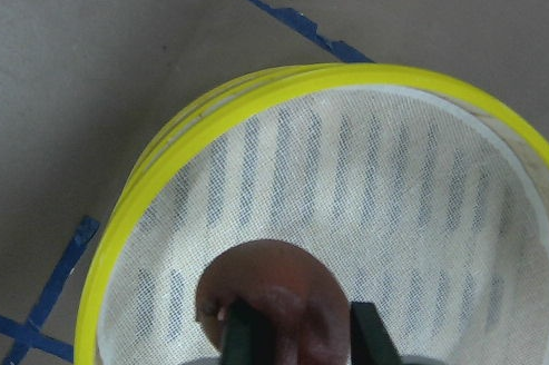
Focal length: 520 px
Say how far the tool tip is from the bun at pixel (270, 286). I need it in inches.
About 0.8 in
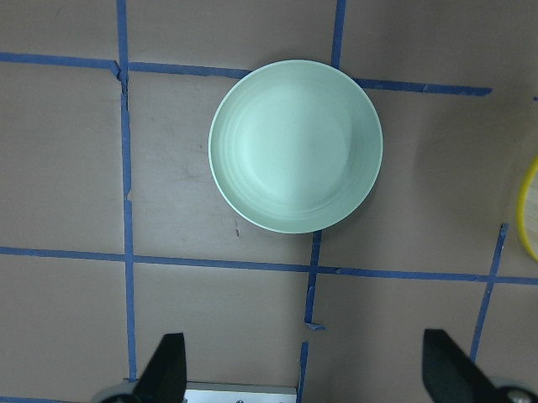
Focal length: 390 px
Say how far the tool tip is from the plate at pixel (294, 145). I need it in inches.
About 13.0 in
